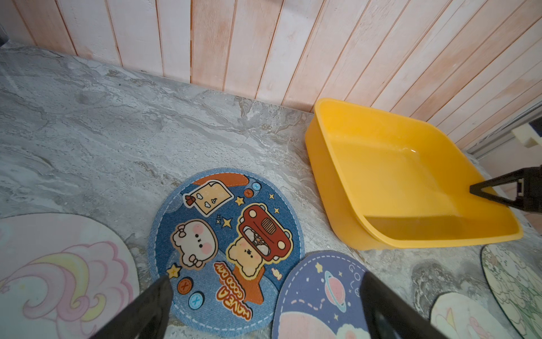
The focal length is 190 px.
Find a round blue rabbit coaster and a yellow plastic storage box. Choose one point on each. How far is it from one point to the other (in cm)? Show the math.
Round blue rabbit coaster: pixel (226, 249), depth ≈ 21.7 cm
Yellow plastic storage box: pixel (394, 174), depth ≈ 39.0 cm
Difference across the image ≈ 31.8 cm
Depth difference = 39.0 - 21.7 = 17.3 cm
Distance = sqrt(difference across the image^2 + depth difference^2) = sqrt(31.8^2 + 17.3^2) = 36.2 cm
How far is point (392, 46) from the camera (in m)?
0.367
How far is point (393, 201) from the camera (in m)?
0.345
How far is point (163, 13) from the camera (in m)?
0.301
